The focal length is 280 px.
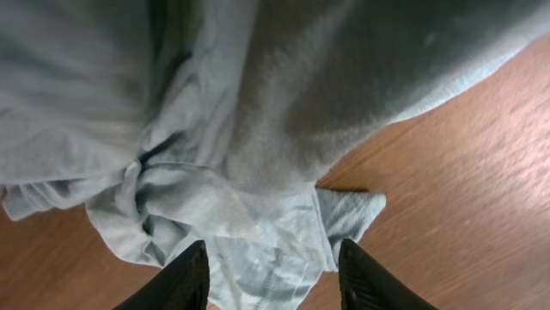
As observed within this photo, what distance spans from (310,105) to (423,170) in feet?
0.271

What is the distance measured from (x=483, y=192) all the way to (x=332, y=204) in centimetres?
9.4

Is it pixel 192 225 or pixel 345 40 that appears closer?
pixel 345 40

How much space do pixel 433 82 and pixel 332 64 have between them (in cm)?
6.0

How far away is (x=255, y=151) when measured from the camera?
18.1cm

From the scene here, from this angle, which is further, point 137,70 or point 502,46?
point 137,70

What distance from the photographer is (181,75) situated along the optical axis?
179 millimetres

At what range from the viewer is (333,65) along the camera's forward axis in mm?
171

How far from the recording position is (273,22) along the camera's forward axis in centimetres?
16.8

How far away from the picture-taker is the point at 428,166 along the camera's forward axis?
17.6 cm

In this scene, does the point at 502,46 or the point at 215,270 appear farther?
the point at 215,270

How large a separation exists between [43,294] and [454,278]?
1.026 feet

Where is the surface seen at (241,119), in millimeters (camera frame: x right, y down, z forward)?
(-22, -23, 181)

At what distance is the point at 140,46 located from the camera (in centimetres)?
18.1

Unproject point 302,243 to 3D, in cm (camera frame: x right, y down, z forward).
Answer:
(1.8, 5.8, 18.6)

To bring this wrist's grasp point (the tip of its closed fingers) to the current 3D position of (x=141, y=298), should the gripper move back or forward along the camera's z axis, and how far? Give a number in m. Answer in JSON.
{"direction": "back", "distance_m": 0.036}

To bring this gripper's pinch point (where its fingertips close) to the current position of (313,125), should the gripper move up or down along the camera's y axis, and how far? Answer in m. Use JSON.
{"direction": "up", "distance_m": 0.053}

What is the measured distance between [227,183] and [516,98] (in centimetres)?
18.5

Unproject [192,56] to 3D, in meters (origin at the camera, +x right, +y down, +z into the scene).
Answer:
(-0.053, -0.063, 0.176)

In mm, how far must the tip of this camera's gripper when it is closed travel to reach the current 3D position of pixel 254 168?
92

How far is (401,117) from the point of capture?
17.2cm

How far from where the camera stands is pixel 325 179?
7.29 inches

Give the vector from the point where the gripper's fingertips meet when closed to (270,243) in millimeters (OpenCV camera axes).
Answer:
(-3, 25, 94)

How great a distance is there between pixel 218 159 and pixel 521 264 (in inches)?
8.08

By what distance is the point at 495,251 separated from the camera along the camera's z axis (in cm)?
17.6
